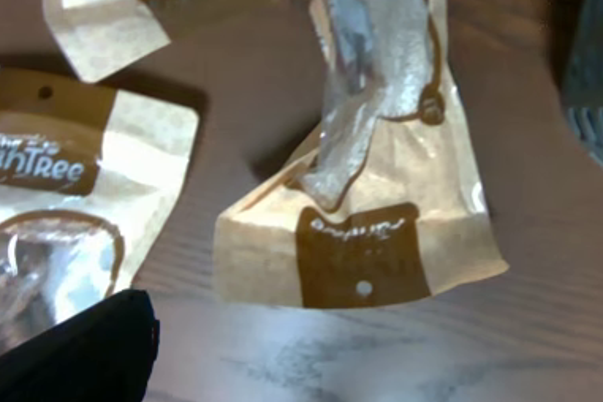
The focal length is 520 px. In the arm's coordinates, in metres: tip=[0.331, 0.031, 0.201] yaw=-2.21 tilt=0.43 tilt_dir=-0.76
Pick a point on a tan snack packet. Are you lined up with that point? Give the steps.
Tan snack packet: at (360, 233)
Where the gripper would land: (357, 193)
Gap right in the picture ≈ 0.002 m
Gap up in the picture ≈ -0.023 m
Picture right, in the arm's axes = (cos(yaw), sin(yaw)) = (cos(-2.21), sin(-2.21)) = (-0.597, -0.803)
Picture up, in the arm's axes = (-sin(yaw), cos(yaw)) = (0.803, -0.597)
Move = gap right * picture right + gap up * picture up = 0.002 * (-0.597, -0.803) + (-0.023) * (0.803, -0.597) = (-0.020, 0.012) m
Goal = tip + move = (0.331, 0.031) + (-0.020, 0.012) = (0.311, 0.043) m
Distance to move = sqrt((-0.020)^2 + 0.012^2) = 0.023 m
Lined up (within 0.02 m)? 0.023 >= 0.02, so no
